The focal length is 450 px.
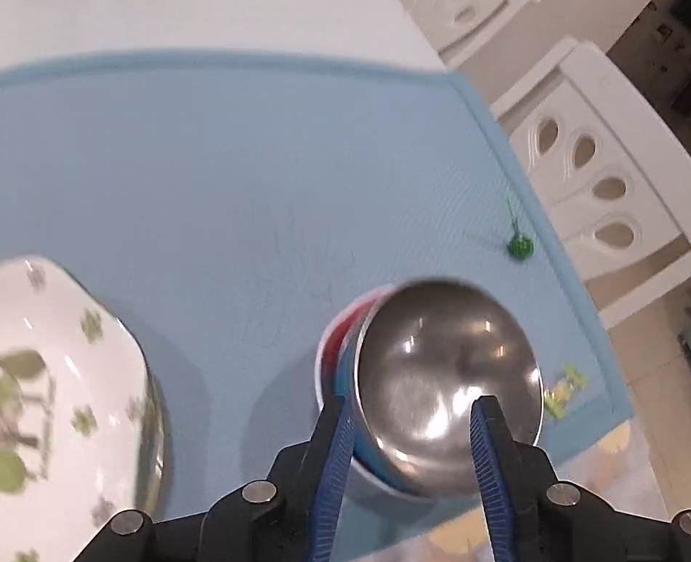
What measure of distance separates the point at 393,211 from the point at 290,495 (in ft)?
1.114

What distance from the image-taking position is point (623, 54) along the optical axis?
2.981 metres

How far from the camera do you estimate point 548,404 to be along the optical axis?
1.115 ft

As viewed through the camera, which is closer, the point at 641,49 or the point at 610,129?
the point at 610,129

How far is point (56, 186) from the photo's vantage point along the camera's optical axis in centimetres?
30.9

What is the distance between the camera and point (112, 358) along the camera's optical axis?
224mm

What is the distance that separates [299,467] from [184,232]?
274mm

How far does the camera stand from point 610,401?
0.362 m

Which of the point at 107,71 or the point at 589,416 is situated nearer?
the point at 589,416

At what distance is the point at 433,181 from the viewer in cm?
43.7

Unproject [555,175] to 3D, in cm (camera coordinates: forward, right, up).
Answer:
(54.3, 28.0, 14.6)

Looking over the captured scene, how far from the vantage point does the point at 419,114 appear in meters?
0.489

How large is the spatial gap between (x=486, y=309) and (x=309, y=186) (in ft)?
0.683

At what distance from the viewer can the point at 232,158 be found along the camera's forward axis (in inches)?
14.80

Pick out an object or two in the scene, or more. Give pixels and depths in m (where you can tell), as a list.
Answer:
- blue mat [195, 158]: 0.364 m
- steel bowl [450, 376]
- blue bowl [349, 391]

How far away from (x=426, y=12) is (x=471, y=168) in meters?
0.513

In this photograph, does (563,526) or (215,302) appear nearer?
(563,526)

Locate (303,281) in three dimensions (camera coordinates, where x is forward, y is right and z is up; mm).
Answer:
(338, -32, 0)
